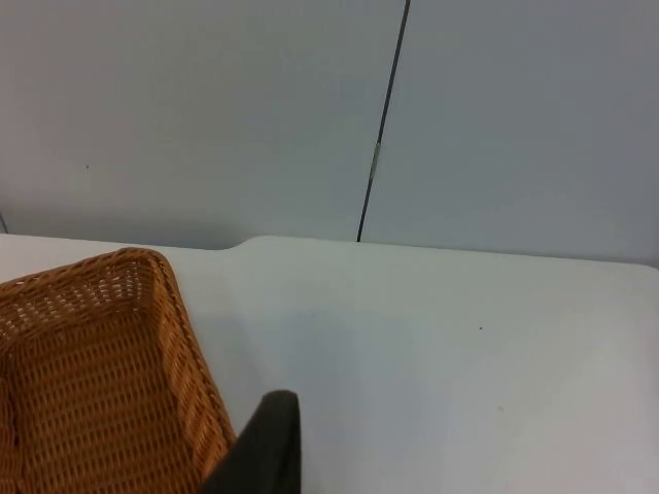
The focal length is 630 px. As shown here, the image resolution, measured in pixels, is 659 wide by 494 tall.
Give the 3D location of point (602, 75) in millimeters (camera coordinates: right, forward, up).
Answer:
(237, 547, 164)

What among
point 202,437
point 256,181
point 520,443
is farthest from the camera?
point 256,181

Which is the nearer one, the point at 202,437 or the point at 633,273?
the point at 202,437

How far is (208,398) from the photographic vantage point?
503 mm

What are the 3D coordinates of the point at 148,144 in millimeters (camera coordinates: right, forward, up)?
(-177, 622, 119)

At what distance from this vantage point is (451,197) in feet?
2.197

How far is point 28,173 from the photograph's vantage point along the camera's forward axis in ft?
2.151

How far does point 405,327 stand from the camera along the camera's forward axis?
0.654m

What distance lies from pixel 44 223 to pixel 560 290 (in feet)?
1.928

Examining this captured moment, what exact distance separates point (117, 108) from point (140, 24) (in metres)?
0.095

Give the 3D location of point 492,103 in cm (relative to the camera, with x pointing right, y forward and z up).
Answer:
(14.9, 57.3, 14.7)

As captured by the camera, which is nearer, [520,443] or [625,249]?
[520,443]

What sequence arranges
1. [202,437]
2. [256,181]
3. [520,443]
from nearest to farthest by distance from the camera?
[202,437] → [520,443] → [256,181]

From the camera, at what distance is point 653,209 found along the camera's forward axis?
67.9 cm

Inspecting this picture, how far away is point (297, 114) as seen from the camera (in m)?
0.589

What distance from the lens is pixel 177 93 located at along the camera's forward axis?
573 mm

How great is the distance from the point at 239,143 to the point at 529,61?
10.86 inches

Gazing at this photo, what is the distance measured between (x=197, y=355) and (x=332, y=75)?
270mm

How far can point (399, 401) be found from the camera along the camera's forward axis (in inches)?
23.40

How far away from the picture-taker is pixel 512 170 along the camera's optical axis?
0.638 m

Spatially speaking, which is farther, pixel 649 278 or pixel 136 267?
pixel 649 278

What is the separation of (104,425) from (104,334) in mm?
95

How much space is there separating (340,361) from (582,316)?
0.910 feet
